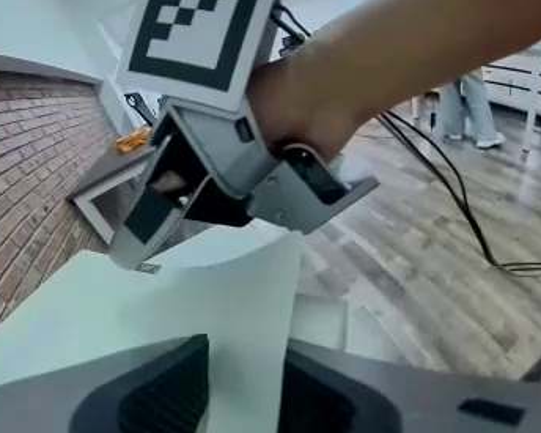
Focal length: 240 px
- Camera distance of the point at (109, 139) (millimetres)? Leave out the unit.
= 1962
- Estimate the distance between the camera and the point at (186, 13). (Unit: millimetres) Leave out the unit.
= 83
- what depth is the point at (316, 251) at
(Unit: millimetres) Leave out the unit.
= 1231
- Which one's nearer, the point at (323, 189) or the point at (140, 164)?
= point at (323, 189)
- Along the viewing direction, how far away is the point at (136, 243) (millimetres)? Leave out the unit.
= 136
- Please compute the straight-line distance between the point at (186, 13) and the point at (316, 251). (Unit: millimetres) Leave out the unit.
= 1211
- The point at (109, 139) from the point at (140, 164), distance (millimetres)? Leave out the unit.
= 1496
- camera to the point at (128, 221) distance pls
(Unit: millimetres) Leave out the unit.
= 130
